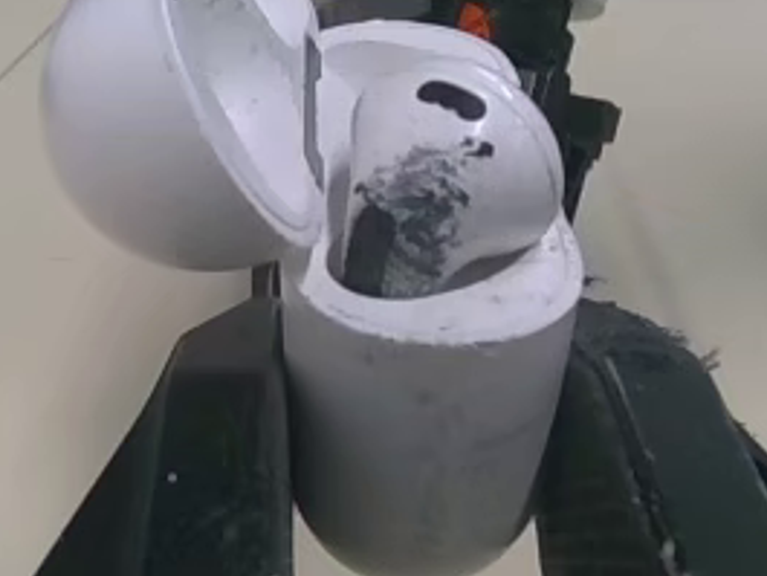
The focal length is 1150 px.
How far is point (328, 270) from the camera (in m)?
0.074
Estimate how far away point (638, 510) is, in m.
0.064
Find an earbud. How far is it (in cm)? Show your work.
Pixel: (461, 183)
Edges: (449, 284), (464, 61)
Size in pixels = sqrt((464 - 449)**2 + (284 - 61)**2) = 224 px
Actual size ~ 1.5 cm
Distance = focal length * actual size / size in pixels = 1150 * 1.5 / 224 = 7.7 cm
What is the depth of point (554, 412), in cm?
7.7
